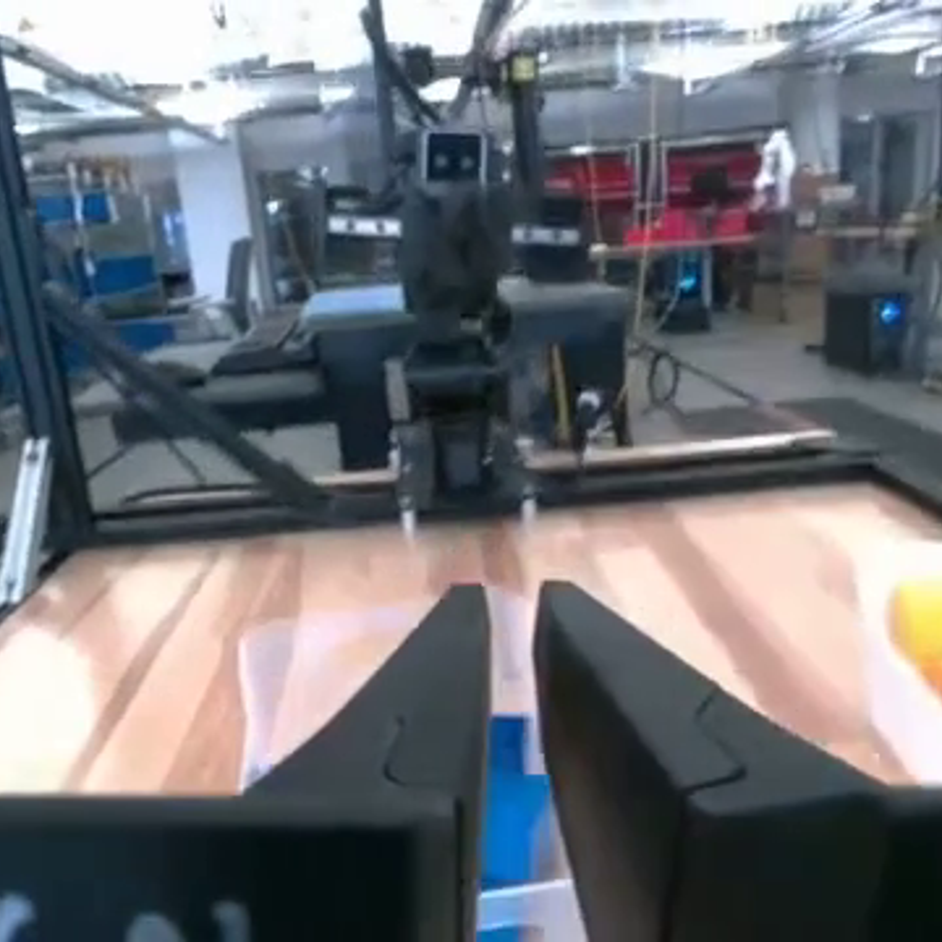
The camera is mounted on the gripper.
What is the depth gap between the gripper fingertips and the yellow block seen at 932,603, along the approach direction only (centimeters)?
26.1 cm
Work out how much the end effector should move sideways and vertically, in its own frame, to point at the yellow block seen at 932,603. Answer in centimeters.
right: 23.0 cm / down: 14.4 cm
